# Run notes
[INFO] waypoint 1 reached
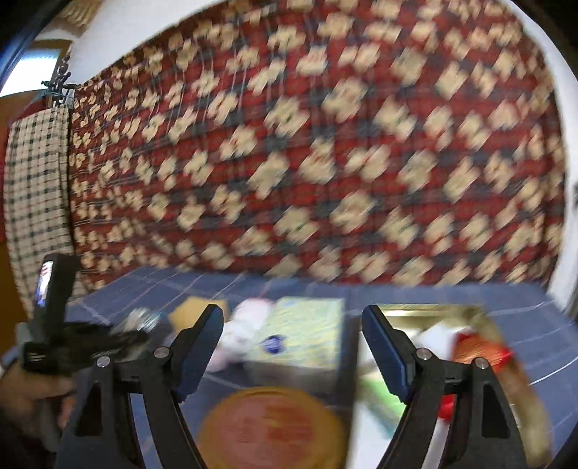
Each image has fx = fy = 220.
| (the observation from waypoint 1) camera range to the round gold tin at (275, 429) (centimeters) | 12.7 |
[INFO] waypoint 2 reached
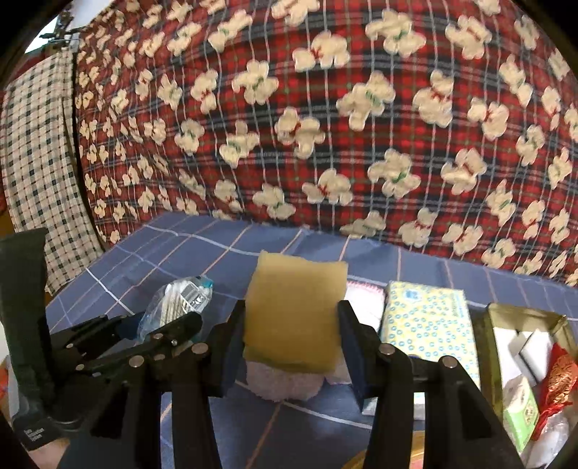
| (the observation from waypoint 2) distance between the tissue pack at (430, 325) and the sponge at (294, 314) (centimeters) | 12.8 |
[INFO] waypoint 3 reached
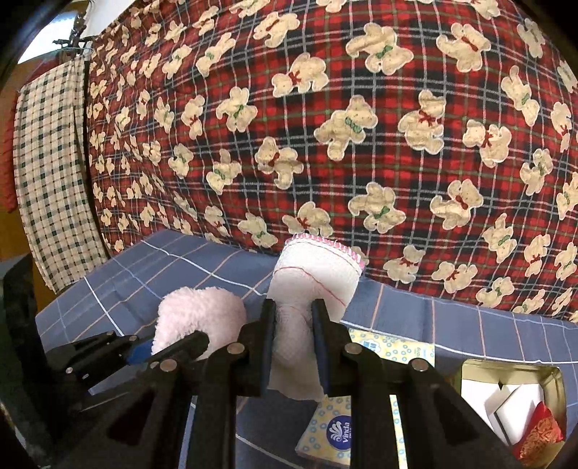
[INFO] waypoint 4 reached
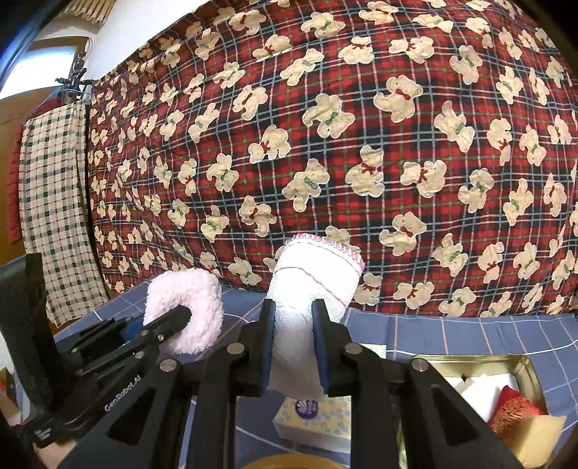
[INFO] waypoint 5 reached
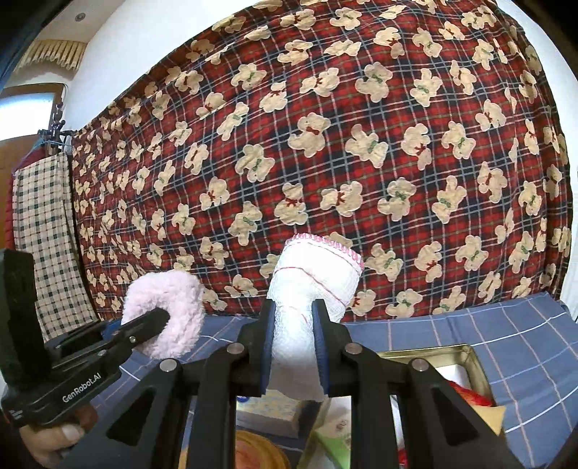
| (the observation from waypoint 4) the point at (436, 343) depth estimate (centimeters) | 27.5 |
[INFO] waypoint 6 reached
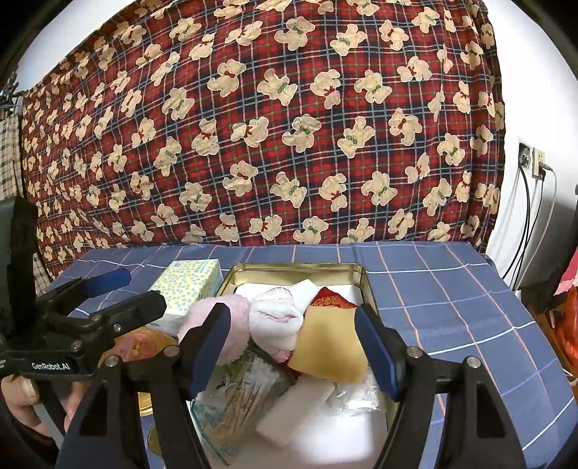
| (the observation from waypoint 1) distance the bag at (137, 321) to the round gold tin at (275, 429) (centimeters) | 22.2 |
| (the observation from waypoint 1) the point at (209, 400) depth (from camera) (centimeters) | 19.9 |
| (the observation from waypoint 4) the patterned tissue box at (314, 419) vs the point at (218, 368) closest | point at (218, 368) |
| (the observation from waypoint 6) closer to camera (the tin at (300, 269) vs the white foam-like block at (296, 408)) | white foam-like block |
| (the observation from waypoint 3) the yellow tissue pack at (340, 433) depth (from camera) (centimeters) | 11.1 |
